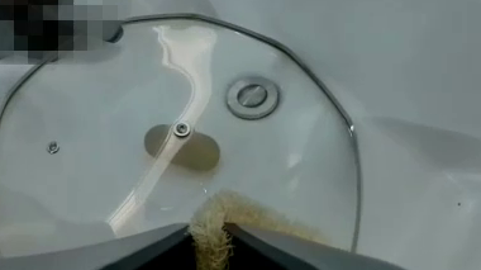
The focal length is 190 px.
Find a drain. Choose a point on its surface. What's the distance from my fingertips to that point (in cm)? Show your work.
Where the fingertips would meet: at (204, 221), depth ≈ 10.7 cm
Drain: at (251, 96), depth ≈ 22.0 cm
Forward = object depth - fingertip depth = 22.0 - 10.7 = 11.3 cm
Right of the fingertips ≈ 4.8 cm
Down from the fingertips ≈ -9.3 cm
Total distance = sqrt(forward^2 + right^2 + down^2) = sqrt(11.3^2 + 4.8^2 + (-9.3)^2) = 15.4 cm
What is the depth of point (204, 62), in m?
0.269
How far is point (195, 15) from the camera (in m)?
0.334
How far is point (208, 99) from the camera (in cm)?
23.7
